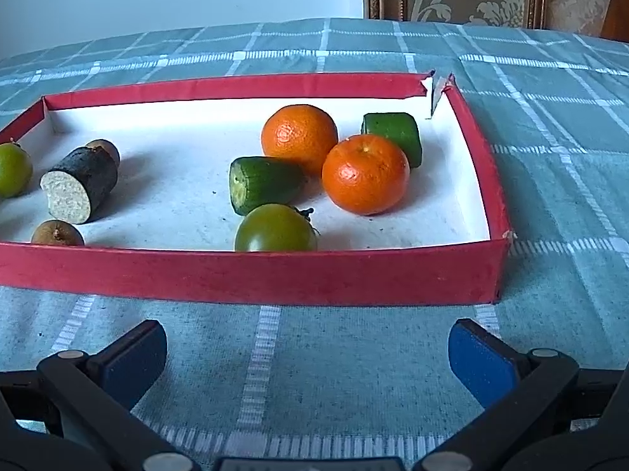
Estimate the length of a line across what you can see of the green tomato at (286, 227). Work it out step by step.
True span ≈ 3.1 cm
Opposite edges: (238, 227), (313, 227)
Apparent span = 313 - 238 = 75 px
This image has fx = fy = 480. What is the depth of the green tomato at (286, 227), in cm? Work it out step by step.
Depth = focal length × true span / apparent span = 480 × 3.1 / 75 = 19.8 cm
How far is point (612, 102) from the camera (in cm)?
37.5
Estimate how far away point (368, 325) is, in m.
0.185
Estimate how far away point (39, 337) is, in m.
0.182
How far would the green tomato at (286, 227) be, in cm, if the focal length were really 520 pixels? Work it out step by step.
Depth = focal length × true span / apparent span = 520 × 3.1 / 75 = 21.5 cm
